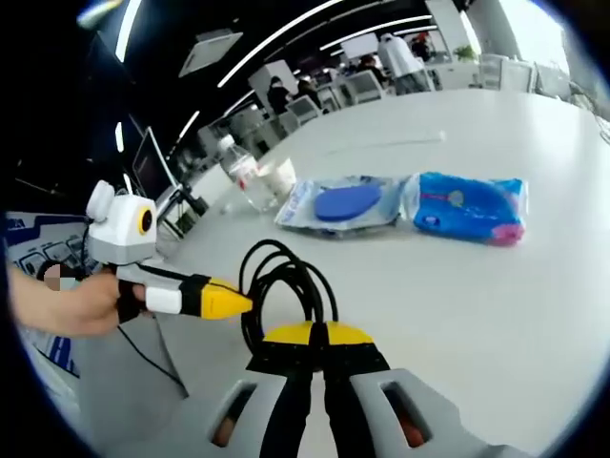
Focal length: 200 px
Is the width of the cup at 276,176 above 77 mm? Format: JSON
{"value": false}
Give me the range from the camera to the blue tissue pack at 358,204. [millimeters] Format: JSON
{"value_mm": 270}
